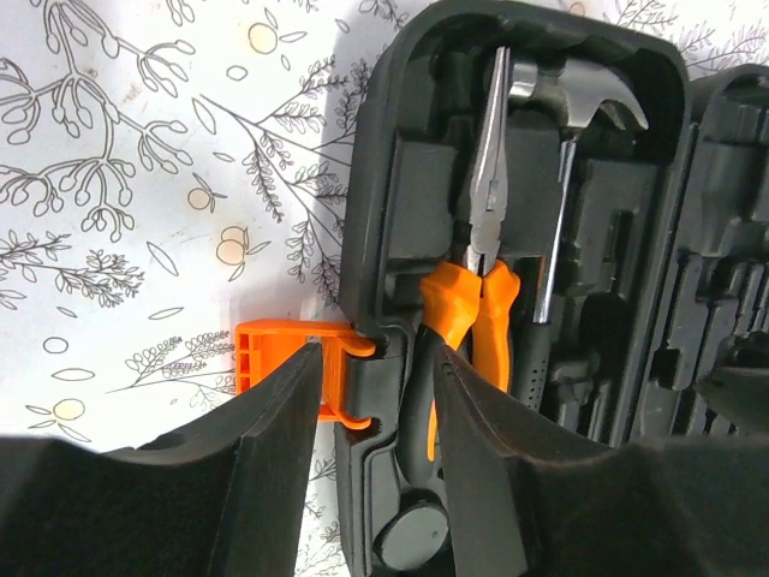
**Suppose the camera faces due south. Is the orange latch at x=266, y=343 on the west or east side of the orange-and-black-handled pliers at x=465, y=295?**
east

**Suppose the image is cut down the middle and the two halves trade places. Would the orange latch at x=266, y=343 then sit in the right-hand half?**
yes

